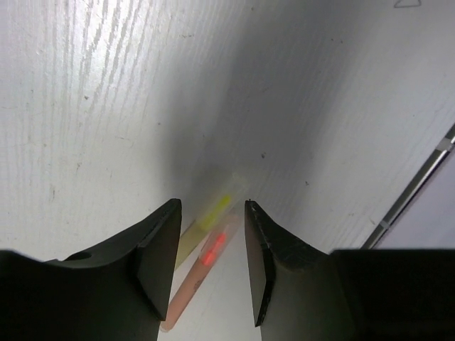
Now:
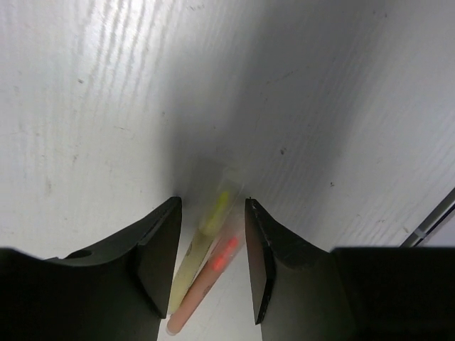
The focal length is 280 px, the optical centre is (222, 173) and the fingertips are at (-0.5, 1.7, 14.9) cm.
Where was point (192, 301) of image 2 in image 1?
[184, 296]
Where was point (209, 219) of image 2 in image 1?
[201, 218]
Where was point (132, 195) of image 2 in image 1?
[130, 198]
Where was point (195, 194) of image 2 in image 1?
[189, 196]
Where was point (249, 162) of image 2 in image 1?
[235, 165]
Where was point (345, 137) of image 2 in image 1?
[316, 142]
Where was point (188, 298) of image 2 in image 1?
[180, 294]
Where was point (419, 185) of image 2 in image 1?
[380, 182]
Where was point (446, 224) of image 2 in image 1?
[405, 215]
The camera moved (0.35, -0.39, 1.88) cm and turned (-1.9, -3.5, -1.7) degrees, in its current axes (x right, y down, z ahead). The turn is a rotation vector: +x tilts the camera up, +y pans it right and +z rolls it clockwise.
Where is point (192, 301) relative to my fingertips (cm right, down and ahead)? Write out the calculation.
In image 1: (184, 296)
Lens distortion: small
With the camera's turn undone = (184, 296) rotated by (1.9, 3.5, 1.7) degrees = (198, 283)
Shift in y = 283 - 301 = -18 px
Pixels from centre = 283 - 173 = 110 px
Depth = (focal length × move down - pixels from centre × move ahead) / shift = (280 × (-0.39) - 110 × 1.88) / (-18) = (-109.2 - 206.8) / (-18) = -316 / (-18) = 17.6 cm
Right of the camera = (x - centre x) × depth / focal length = (192 - 222) × 17.6 / 280 = -1.9 cm
Down from the camera = (y - centre y) × depth / focal length = (301 - 173) × 17.6 / 280 = 8.0 cm
From the fingertips = (right, down, depth) - fingertips = (-1.9, 8.0, 17.6) - (-0.5, 1.7, 14.9) = (-1.4, 6.3, 2.7) cm
Is that point where the fingertips would close? no
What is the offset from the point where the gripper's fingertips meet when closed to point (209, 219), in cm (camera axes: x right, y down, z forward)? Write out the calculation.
In image 1: (201, 218)
Lens distortion: small
With the camera's turn undone = (201, 218) rotated by (1.9, 3.5, 1.7) degrees = (217, 208)
Shift in y = 208 - 219 = -11 px
Pixels from centre = 208 - 173 = 35 px
Depth = (focal length × move down - pixels from centre × move ahead) / shift = (280 × (-0.39) - 35 × 1.88) / (-11) = (-109.2 - 65.8) / (-11) = -175 / (-11) = 15.9 cm
Right of the camera = (x - centre x) × depth / focal length = (209 - 222) × 15.9 / 280 = -0.7 cm
Down from the camera = (y - centre y) × depth / focal length = (219 - 173) × 15.9 / 280 = 2.6 cm
From the fingertips = (right, down, depth) - fingertips = (-0.7, 2.6, 15.9) - (-0.5, 1.7, 14.9) = (-0.2, 0.9, 1.0) cm
Is that point where the fingertips would close? maybe
